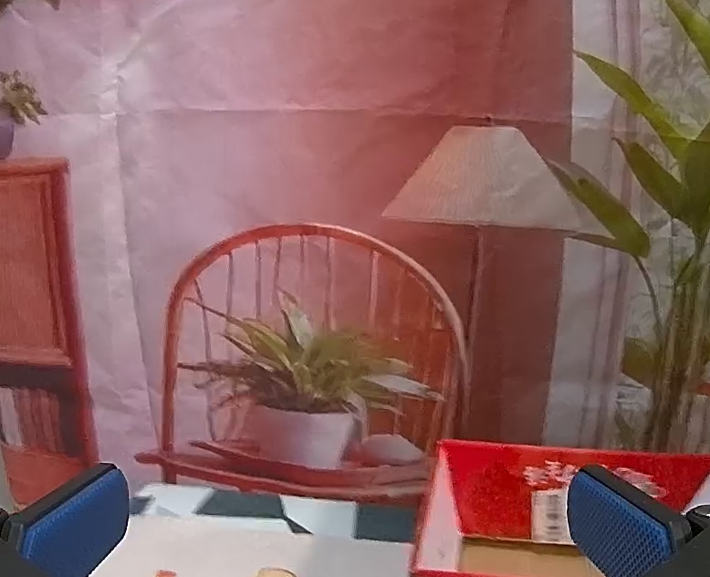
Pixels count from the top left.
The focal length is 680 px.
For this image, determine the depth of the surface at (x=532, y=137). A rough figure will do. 31 inches.
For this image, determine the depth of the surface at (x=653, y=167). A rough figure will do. 30 inches.
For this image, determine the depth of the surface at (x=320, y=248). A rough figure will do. 33 inches.
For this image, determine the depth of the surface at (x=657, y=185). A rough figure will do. 30 inches.
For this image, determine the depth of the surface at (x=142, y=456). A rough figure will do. 38 inches.
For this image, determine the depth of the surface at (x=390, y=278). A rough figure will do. 33 inches.
